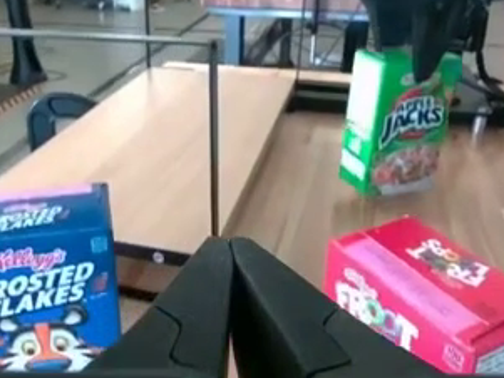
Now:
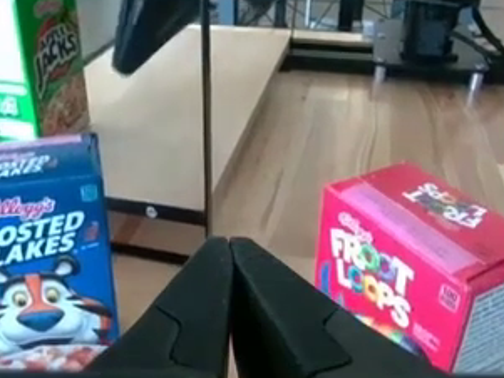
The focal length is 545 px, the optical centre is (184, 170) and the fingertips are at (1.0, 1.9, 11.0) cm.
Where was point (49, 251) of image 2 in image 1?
[59, 301]
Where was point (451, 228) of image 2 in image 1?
[454, 287]
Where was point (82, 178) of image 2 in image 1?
[93, 230]
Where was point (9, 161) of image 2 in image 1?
[21, 212]
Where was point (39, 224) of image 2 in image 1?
[50, 275]
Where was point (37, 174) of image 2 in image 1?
[49, 226]
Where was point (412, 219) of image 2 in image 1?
[416, 277]
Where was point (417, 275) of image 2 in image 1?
[422, 333]
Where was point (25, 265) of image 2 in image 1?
[35, 314]
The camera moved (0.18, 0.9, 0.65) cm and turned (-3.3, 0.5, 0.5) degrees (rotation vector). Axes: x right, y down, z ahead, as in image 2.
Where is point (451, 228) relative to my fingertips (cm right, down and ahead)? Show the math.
In image 1: (454, 287)
Lens distortion: small
Corrected for the turn = (454, 287) rotated by (3.3, -0.5, -0.5) degrees = (446, 252)
Disparity in y = 252 - 228 = 24 px
Pixels from centre = 252 - 170 = 82 px
Depth = (focal length * move down - pixels from centre * move ahead) / disparity = (545 * 0.9 - 82 * 0.65) / 24 = (490.5 - 53.3) / 24 = 437.2 / 24 = 18.2 cm
Right of the camera = (x - centre x) * depth / focal length = (451 - 184) * 18.2 / 545 = 8.9 cm
Down from the camera = (y - centre y) * depth / focal length = (228 - 170) * 18.2 / 545 = 1.9 cm
From the fingertips = (right, down, depth) - fingertips = (8.9, 1.9, 18.2) - (1.0, 1.9, 11.0) = (7.9, 0.0, 7.2) cm
Between the fingers? no
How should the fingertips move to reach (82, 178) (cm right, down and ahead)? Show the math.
In image 1: (93, 230)
Lens distortion: small
Corrected for the turn = (93, 230) rotated by (3.3, -0.5, -0.5) degrees = (89, 199)
Disparity in y = 199 - 178 = 21 px
Pixels from centre = 199 - 170 = 29 px
Depth = (focal length * move down - pixels from centre * move ahead) / disparity = (545 * 0.9 - 29 * 0.65) / 21 = (490.5 - 18.85) / 21 = 471.65 / 21 = 22.5 cm
Right of the camera = (x - centre x) * depth / focal length = (82 - 184) * 22.5 / 545 = -4.2 cm
Down from the camera = (y - centre y) * depth / focal length = (178 - 170) * 22.5 / 545 = 0.3 cm
From the fingertips = (right, down, depth) - fingertips = (-4.2, 0.3, 22.5) - (1.0, 1.9, 11.0) = (-5.2, -1.6, 11.5) cm
Between the fingers? no
